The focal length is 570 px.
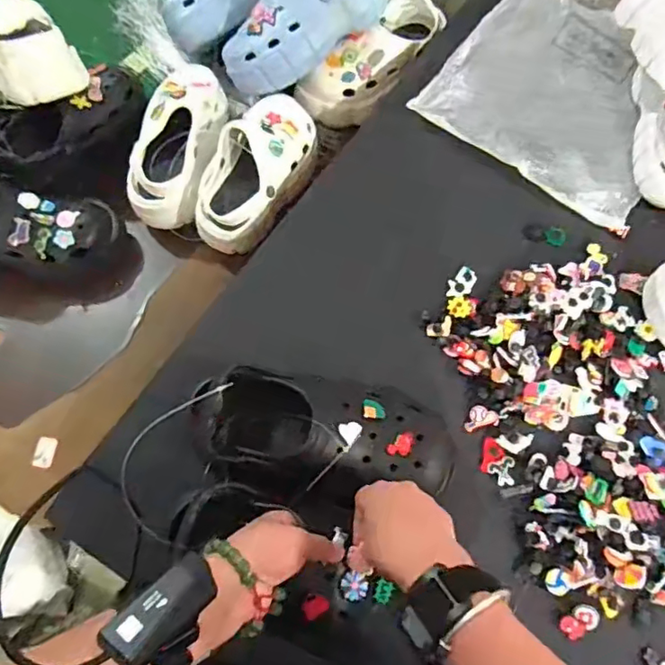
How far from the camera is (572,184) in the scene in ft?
2.406

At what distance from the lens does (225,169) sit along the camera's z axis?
2.566 ft

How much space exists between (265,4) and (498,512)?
2.375 feet

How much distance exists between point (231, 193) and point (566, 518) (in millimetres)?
573

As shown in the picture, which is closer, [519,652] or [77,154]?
[519,652]

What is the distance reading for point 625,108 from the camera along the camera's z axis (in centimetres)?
79.3

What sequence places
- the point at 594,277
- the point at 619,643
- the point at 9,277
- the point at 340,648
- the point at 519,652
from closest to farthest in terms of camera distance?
1. the point at 519,652
2. the point at 340,648
3. the point at 619,643
4. the point at 594,277
5. the point at 9,277

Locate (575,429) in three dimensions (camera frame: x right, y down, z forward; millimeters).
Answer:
(273, 109, 634)

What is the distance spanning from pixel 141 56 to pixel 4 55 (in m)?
0.271

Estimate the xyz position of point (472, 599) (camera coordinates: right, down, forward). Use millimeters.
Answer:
(92, 175, 373)

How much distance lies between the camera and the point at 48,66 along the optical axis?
2.402 ft

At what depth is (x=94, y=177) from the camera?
0.839m

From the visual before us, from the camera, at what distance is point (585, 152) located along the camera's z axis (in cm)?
75.4

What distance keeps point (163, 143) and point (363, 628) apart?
24.96 inches

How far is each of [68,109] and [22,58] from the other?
0.280 ft

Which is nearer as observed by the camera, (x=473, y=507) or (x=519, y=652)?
(x=519, y=652)

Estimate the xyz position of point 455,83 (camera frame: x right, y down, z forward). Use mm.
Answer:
(167, -336, 770)

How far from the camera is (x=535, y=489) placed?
600 millimetres

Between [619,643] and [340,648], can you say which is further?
[619,643]

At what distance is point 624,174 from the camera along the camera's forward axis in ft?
2.441

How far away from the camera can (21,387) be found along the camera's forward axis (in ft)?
2.425

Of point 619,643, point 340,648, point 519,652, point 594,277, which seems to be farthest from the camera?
point 594,277

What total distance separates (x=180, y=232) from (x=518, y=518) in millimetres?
565
